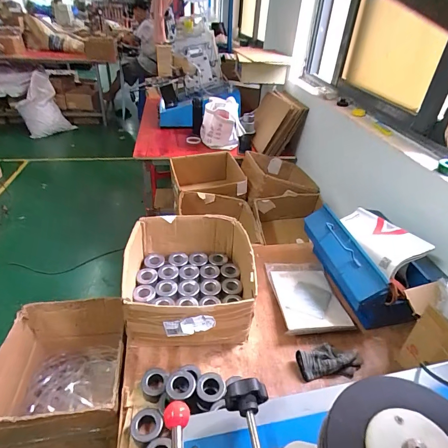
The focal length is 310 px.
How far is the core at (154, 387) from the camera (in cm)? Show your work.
Edges: (153, 368), (153, 402)
Physical size ≈ 7.6 cm
Size in pixels = 402 - 368 = 34 px
Depth = focal length · physical size / size in pixels = 310 · 7.6 / 34 = 69.3 cm
